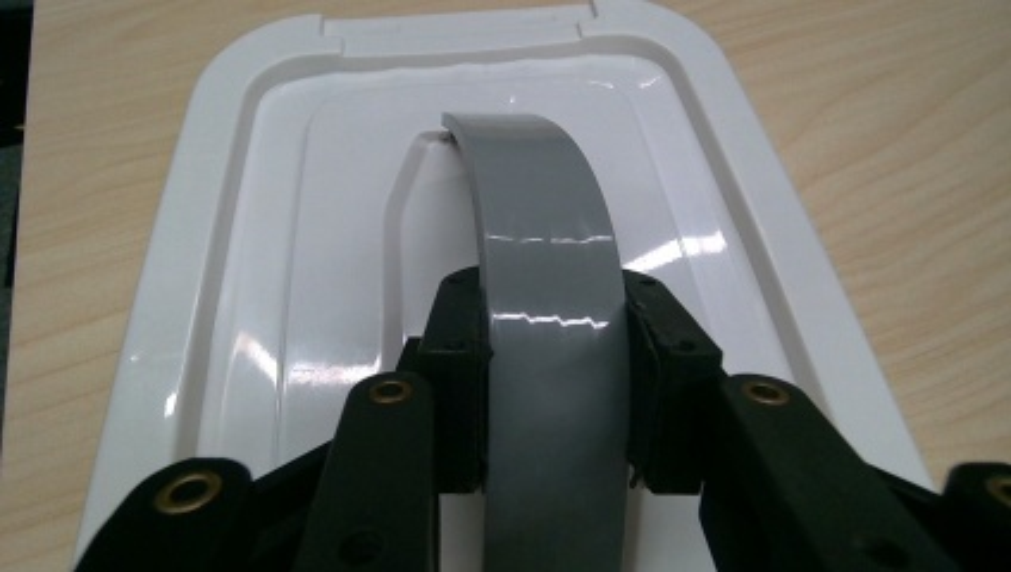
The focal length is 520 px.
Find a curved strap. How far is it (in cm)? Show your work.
Position in the image: (556, 480)
Opposite edges: (491, 346), (626, 334)
Size in the image = sqrt((626 - 491)**2 + (346 - 334)**2) = 136 px
Physical size ~ 2.1 cm
Depth = focal length * physical size / size in the image = 520 * 2.1 / 136 = 8.0 cm
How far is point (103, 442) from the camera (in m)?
0.119
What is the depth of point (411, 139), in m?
0.168
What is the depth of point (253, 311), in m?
0.141
